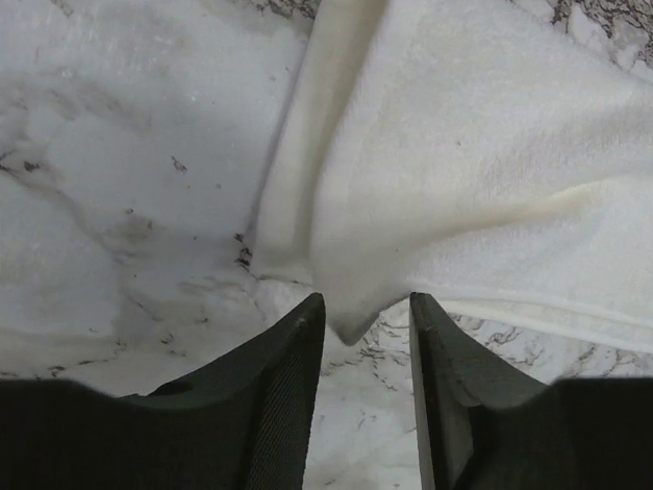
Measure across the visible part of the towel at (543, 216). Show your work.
True size ~ 15.6 cm
Edges: (535, 328), (558, 33)
Size in the image = sqrt((558 - 535)**2 + (328 - 33)**2) = 296 px
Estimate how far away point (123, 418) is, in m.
0.042
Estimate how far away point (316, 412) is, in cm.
20.8
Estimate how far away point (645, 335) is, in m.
0.324
